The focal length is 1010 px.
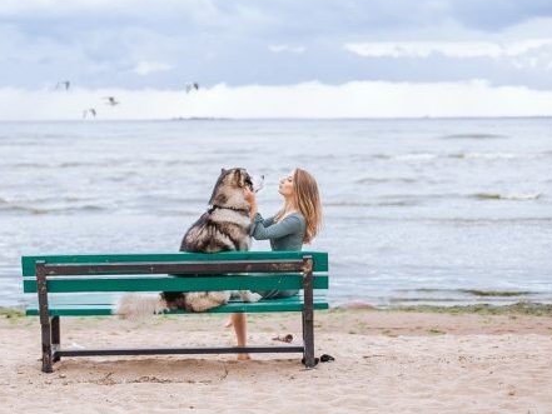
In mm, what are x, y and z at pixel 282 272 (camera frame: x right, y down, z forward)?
(41, 434, 6742)

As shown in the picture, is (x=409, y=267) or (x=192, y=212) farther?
(x=192, y=212)

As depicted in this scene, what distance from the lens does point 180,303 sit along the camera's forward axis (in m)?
6.83

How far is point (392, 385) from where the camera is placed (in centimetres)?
674

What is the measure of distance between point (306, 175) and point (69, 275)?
182 centimetres

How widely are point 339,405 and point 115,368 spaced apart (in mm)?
2020

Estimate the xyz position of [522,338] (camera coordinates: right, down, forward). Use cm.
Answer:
(227, 121, 947)

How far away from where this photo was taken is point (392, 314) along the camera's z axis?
12.1 meters

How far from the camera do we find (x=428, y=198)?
33144 millimetres

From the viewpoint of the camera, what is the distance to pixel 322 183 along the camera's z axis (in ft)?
138

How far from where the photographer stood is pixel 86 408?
5.95 m

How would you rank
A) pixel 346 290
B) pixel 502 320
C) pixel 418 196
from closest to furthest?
1. pixel 502 320
2. pixel 346 290
3. pixel 418 196

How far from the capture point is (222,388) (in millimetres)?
6617

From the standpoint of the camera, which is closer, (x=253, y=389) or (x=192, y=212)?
(x=253, y=389)

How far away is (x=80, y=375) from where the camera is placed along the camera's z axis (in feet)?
23.2

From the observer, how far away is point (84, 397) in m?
6.29

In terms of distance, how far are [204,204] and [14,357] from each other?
2293 cm

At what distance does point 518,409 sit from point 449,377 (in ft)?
3.54

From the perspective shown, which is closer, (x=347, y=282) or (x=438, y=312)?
(x=438, y=312)

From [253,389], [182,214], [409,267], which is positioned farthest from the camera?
[182,214]

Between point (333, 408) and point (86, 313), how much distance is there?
6.05ft

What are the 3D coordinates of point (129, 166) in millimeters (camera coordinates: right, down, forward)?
(-7586, -2076, 51959)

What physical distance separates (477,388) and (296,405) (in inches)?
51.0
